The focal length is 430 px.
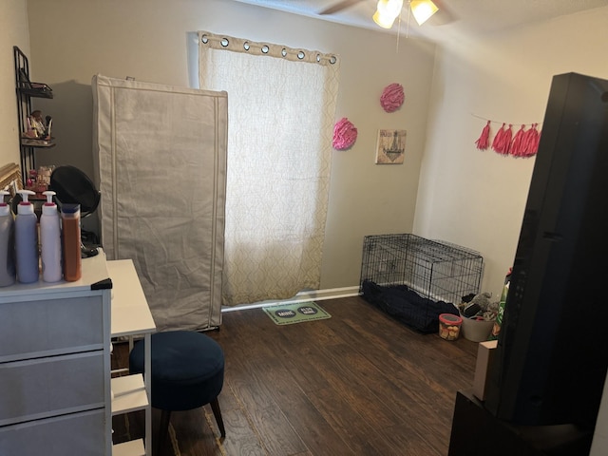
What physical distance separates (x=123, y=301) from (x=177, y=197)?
1.12 metres

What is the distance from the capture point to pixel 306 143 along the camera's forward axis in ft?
11.3

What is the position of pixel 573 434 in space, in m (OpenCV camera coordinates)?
(0.63, 0.49, 1.02)

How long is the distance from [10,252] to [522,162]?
10.4 ft

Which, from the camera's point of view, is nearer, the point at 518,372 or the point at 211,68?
the point at 518,372

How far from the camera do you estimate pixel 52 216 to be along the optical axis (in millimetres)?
1283

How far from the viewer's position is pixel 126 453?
174 centimetres

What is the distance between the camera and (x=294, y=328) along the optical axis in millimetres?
3285

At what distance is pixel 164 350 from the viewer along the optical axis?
2006mm

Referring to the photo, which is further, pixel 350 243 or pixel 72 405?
pixel 350 243

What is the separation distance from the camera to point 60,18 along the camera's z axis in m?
2.63

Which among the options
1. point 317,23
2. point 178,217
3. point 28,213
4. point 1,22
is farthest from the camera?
point 317,23

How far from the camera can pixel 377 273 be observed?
13.5 ft

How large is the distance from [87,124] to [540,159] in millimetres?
2777

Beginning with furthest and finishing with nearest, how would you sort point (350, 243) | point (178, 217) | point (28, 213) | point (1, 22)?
point (350, 243), point (178, 217), point (1, 22), point (28, 213)

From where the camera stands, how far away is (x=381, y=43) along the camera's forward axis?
366 centimetres

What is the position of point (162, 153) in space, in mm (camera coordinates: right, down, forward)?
(-882, -466, 2701)

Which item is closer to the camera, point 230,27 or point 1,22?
point 1,22

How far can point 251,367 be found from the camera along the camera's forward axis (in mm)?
2719

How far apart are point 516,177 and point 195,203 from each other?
2.34 metres

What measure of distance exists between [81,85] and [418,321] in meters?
2.91

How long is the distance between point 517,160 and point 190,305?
2.60 meters

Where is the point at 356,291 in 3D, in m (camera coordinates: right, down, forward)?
(0.50, 0.60, 4.07)
